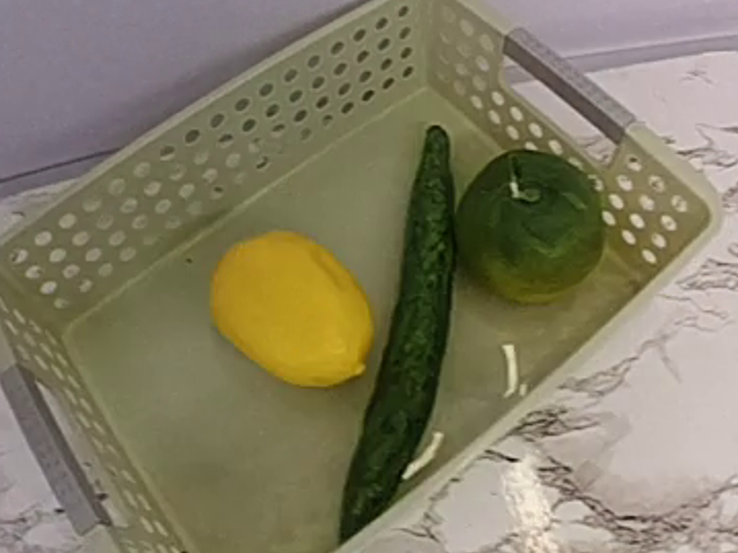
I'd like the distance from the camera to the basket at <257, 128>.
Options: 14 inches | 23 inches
14 inches

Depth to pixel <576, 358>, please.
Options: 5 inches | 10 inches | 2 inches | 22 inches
10 inches

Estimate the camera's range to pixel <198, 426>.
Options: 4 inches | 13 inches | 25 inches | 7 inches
13 inches

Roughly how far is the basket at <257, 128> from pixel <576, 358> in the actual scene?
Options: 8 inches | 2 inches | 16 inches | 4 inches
8 inches

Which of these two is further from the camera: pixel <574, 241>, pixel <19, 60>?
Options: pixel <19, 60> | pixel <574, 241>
pixel <19, 60>

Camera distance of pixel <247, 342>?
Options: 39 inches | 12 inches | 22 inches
12 inches

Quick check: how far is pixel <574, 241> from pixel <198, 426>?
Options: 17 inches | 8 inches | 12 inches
8 inches

